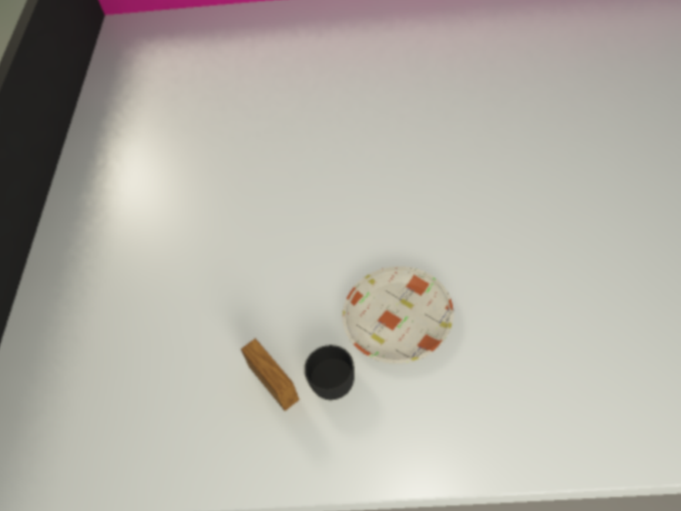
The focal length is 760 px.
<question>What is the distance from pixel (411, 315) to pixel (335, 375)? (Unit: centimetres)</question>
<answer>~14 centimeters.</answer>
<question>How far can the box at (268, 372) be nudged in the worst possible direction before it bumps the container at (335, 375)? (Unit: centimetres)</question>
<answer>~2 centimeters.</answer>
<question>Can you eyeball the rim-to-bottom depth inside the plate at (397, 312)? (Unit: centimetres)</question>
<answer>~1 centimeter.</answer>
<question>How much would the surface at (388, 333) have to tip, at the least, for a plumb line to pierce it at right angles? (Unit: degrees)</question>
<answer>~0°.</answer>
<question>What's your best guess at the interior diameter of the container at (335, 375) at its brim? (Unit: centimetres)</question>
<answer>~6 centimeters.</answer>
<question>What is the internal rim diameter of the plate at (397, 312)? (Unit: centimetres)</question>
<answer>~15 centimeters.</answer>
